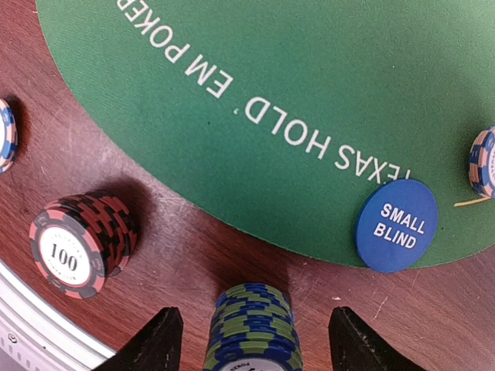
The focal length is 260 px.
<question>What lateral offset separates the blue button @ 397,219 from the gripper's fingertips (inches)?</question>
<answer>Right: 2.7 inches.</answer>
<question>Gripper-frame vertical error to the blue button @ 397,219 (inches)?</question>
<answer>Up: 1.1 inches.</answer>
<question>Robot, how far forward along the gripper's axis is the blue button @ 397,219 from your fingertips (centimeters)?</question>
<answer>~3.2 centimeters.</answer>
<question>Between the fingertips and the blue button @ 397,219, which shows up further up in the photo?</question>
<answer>The blue button @ 397,219.</answer>
